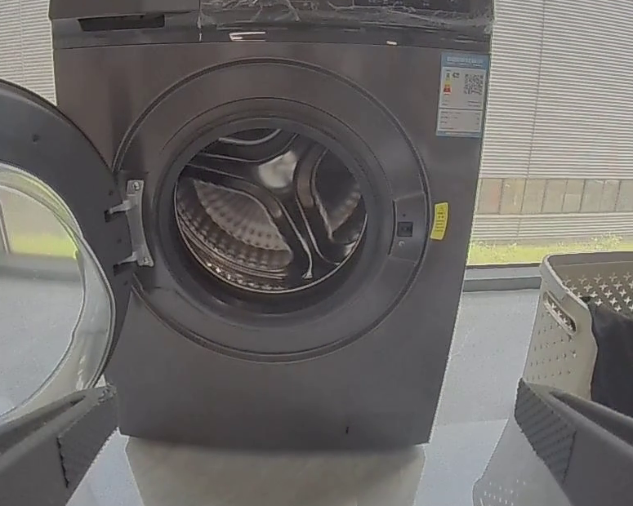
farther from camera (the surface at <461, 310> vs the machine seen at <277, 206>)	the surface at <461, 310>
farther from camera (the surface at <520, 295> vs the surface at <367, 343>)	the surface at <520, 295>
farther from camera (the surface at <143, 259> vs the surface at <82, 5>)	the surface at <143, 259>
the surface at <148, 368> distance to camera	26.9 inches
the surface at <416, 271> camera range	24.4 inches
Euclidean distance the machine seen at <277, 206> to the surface at <416, 271>	8.8 inches
